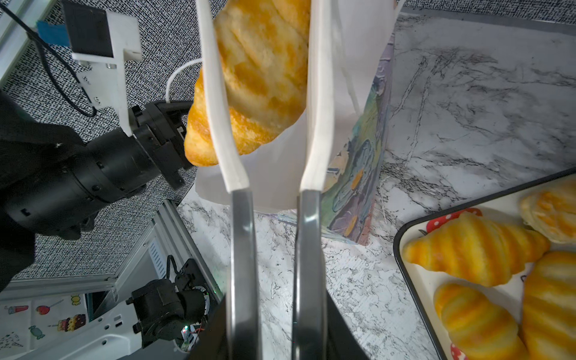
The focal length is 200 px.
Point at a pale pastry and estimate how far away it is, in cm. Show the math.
Pixel: (477, 249)
Edges: (467, 280), (484, 218)
Size in the image = sqrt((484 - 467)**2 + (280 - 218)**2) = 64 px
Real size ~ 7.6 cm
Distance = focal length * real size / size in the image = 200 * 7.6 / 64 = 23.8 cm
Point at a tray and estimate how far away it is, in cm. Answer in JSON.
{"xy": [496, 206], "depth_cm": 27.6}
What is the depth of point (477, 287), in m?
0.27
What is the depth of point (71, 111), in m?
0.40
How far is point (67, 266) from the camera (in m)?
0.54
